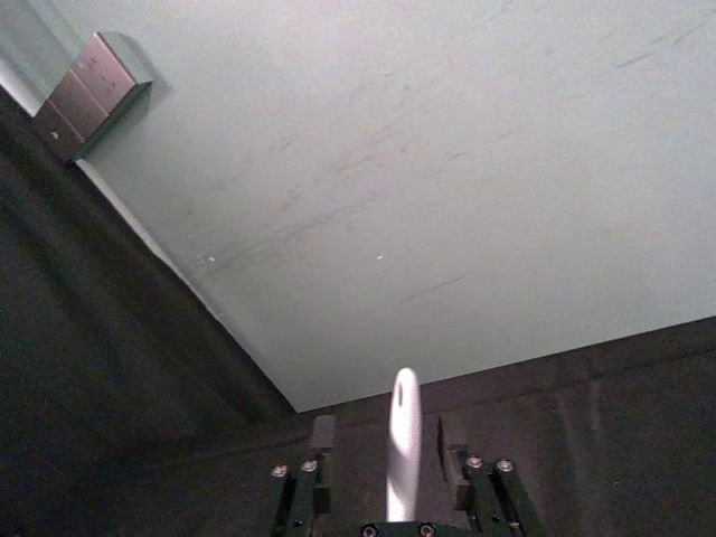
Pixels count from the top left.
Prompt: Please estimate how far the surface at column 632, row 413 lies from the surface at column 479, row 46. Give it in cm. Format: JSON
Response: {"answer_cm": 46.1}

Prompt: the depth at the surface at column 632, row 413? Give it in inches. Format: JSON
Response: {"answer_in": 11.8}

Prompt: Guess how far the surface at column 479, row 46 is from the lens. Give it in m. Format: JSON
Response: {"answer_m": 0.555}

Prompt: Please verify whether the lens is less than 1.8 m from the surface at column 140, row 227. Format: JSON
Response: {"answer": true}

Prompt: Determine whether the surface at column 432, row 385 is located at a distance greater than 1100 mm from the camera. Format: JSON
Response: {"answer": false}

